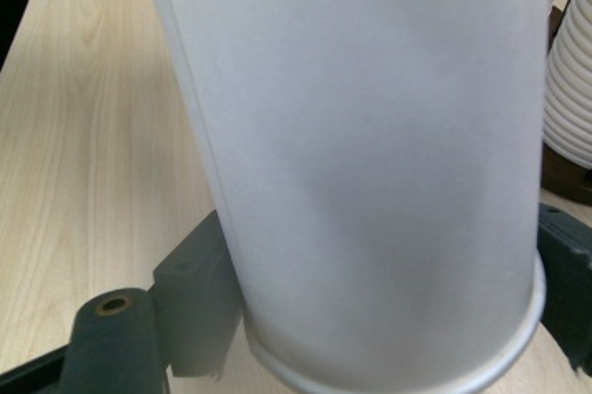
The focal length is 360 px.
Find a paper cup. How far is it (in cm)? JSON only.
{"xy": [363, 192], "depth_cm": 5.5}
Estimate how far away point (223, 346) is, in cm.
7.6
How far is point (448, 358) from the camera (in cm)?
6.8
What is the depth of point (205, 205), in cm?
19.3
